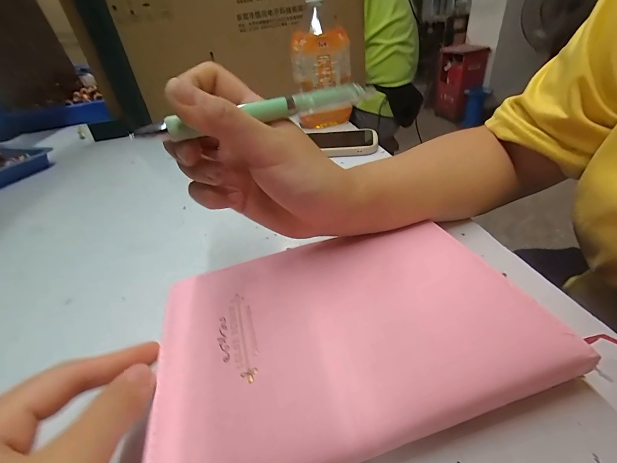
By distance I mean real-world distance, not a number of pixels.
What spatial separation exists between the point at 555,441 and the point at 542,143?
0.219m

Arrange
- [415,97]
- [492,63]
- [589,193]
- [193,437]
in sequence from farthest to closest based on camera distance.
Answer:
[492,63] > [415,97] > [589,193] > [193,437]

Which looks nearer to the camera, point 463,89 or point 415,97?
point 415,97

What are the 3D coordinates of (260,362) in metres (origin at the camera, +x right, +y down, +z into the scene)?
(-0.025, 0.068, 0.157)

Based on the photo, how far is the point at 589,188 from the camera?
8.39 inches

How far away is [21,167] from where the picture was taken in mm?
492

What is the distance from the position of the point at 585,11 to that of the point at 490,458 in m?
2.043

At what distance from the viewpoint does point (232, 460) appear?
12.2cm

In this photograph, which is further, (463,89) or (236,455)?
(463,89)

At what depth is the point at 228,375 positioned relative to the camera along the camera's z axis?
15.2 cm

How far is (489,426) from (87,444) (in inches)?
6.62

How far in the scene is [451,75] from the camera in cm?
228.4

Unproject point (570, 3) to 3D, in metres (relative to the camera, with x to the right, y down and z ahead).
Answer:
(1.234, -1.074, 1.423)

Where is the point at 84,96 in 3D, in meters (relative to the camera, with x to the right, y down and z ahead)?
(-0.563, -0.340, 0.758)

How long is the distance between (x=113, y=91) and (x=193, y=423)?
2.131 feet

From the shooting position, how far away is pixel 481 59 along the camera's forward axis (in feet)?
6.625

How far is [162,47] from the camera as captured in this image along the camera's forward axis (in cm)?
55.0

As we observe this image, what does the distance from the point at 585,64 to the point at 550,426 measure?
0.236 m

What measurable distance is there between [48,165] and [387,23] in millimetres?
1039

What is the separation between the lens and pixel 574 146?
9.32 inches

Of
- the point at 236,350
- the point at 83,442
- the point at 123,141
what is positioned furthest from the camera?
the point at 123,141

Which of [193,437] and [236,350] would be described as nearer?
[193,437]

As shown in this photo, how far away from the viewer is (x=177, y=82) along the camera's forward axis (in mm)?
142
